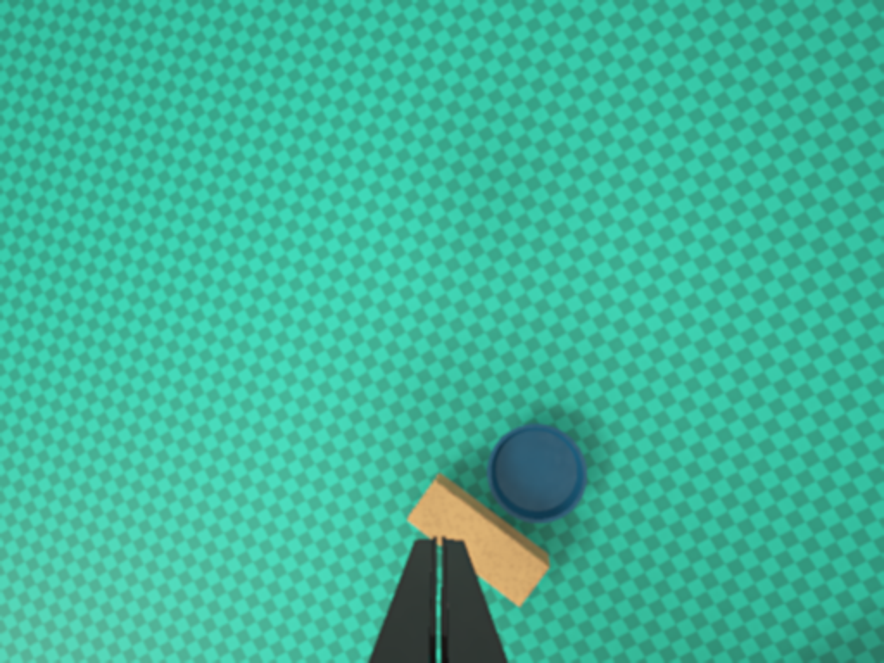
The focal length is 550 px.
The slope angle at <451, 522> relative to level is 0°.
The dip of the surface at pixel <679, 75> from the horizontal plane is 0°.
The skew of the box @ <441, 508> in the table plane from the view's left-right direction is 36°.
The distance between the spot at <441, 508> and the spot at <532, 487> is 54 mm.
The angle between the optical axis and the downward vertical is 7°.
